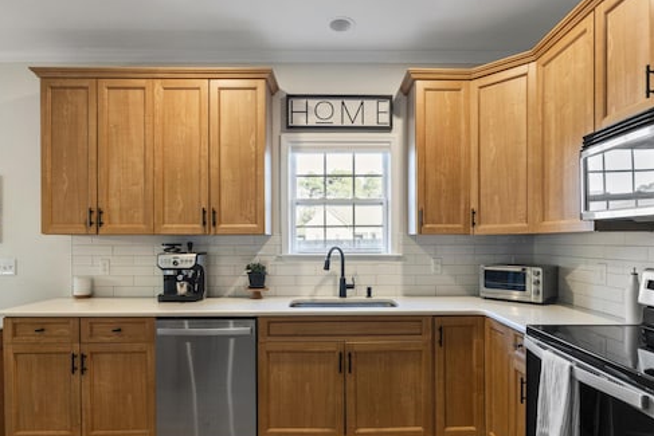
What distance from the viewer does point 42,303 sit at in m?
2.95

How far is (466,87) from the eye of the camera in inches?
116

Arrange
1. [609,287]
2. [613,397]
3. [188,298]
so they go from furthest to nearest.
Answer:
[188,298] > [609,287] > [613,397]

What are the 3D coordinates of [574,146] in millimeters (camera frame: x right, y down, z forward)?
(1259, -360, 2212)

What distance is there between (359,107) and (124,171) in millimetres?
1738

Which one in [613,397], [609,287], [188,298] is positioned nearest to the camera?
[613,397]

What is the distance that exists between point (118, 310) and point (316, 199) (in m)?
1.58

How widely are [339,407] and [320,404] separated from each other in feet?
0.38

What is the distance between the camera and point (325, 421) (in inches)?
102

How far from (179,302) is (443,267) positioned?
194cm

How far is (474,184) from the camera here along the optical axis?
9.51ft

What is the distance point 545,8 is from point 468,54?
646 mm

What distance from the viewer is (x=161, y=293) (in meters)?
3.29

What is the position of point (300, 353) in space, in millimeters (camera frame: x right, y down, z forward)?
(-161, 824, 2604)

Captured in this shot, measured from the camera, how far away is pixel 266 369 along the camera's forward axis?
259 centimetres

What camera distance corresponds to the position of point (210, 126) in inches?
118

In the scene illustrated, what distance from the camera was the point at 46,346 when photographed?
261 centimetres

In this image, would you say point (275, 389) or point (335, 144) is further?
point (335, 144)

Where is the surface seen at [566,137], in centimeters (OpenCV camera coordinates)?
(126, -42, 230)

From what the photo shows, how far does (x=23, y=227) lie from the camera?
336 cm

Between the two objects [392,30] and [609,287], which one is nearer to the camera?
[609,287]

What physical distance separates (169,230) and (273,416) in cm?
140
